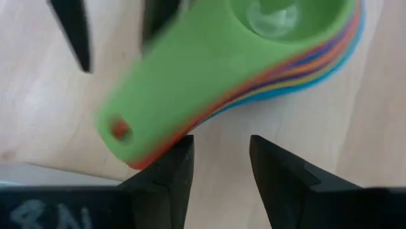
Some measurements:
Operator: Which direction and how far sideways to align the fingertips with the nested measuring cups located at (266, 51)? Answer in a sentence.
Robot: The arm's lateral step to align the jaws with the nested measuring cups located at (266, 51) is 1.4 centimetres right.
